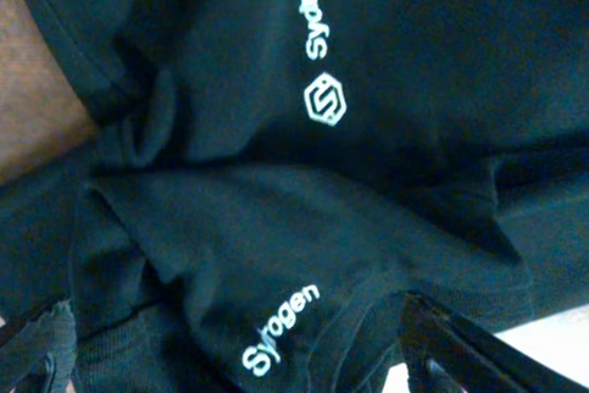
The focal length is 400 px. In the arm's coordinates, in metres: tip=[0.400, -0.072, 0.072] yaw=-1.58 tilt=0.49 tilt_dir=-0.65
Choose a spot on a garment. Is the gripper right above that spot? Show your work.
Garment: pixel (359, 149)
Going straight down, the gripper lands at: (193, 255)
Offset right in the image ~ 0.089 m
Offset up in the image ~ 0.039 m
Image right, in the arm's axes = (cos(yaw), sin(yaw)) = (cos(-1.58), sin(-1.58)) = (-0.009, -1.000)
Image up, in the arm's axes = (-sin(yaw), cos(yaw)) = (1.000, -0.009)
Move = offset right * image right + offset up * image up = 0.089 * (-0.009, -1.000) + 0.039 * (1.000, -0.009) = (0.038, -0.089) m
Target = tip + move = (0.400, -0.072) + (0.038, -0.089) = (0.438, -0.161) m
Distance to move = sqrt(0.038**2 + (-0.089)**2) = 0.097 m
Lined up (within 0.02 m)? 0.097 >= 0.02, so no
